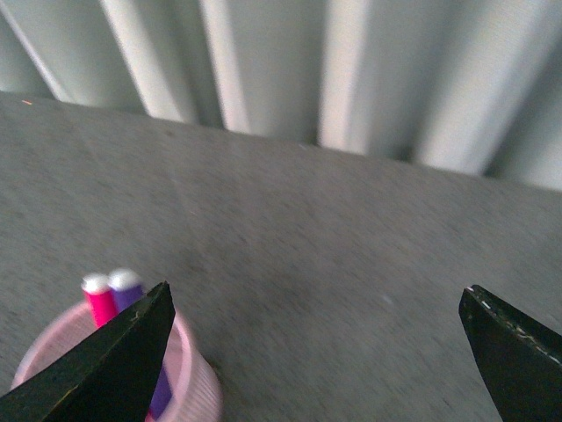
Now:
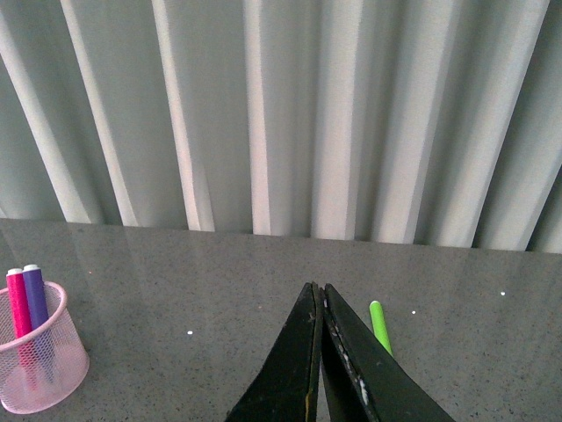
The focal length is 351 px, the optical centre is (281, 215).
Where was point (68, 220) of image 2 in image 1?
[151, 114]
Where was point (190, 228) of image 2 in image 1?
[326, 144]
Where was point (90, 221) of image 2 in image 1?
[182, 119]
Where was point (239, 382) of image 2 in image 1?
out of view
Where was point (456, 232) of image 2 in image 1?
out of view
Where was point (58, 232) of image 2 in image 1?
[141, 134]
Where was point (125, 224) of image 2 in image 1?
[229, 129]
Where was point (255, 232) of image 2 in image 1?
[427, 162]
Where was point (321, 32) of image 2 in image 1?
out of view
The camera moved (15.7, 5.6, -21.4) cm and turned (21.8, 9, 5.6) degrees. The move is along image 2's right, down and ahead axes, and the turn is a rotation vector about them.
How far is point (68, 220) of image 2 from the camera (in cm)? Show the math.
Match in image 1: (151, 114)
Lens distortion: small
Corrected for the turn = (151, 114) rotated by (-21.8, -9, -5.6) degrees = (85, 265)
Shift in y = 265 − 220 = 45 px
Pixels from centre = 265 − 215 = 50 px
Depth = (focal length × move down − pixels from centre × move ahead) ÷ shift = (351 × 5.6 − 50 × (-21.4)) ÷ 45 = (1965.6 − (-1070)) ÷ 45 = 3035.6 ÷ 45 = 67.5 cm
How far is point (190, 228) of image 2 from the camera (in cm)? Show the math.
Match in image 1: (326, 144)
Lens distortion: small
Corrected for the turn = (326, 144) rotated by (-21.8, -9, -5.6) degrees = (269, 278)
Shift in x = 269 − 190 = 79 px
Pixels from centre = 269 − 281 = -12 px
Depth = (focal length × move right − pixels from centre × move ahead) ÷ shift = (351 × 15.7 − (-12) × (-21.4)) ÷ 79 = (5510.7 − 256.8) ÷ 79 = 5253.9 ÷ 79 = 66.5 cm
